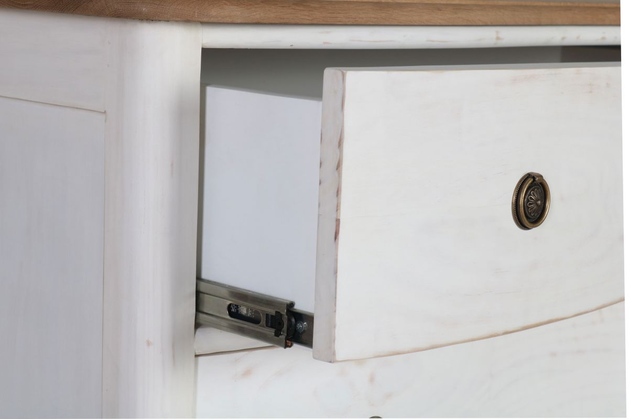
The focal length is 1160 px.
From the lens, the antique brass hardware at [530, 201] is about 904 millimeters away.
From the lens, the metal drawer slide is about 937 millimeters away.
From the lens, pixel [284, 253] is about 918 millimeters away.
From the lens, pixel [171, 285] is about 930 millimeters away.
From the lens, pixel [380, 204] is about 826 millimeters away.
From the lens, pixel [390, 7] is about 954 millimeters away.
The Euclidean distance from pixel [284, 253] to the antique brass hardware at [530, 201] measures 196 millimeters.
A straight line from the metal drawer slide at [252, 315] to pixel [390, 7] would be 276 millimeters long.
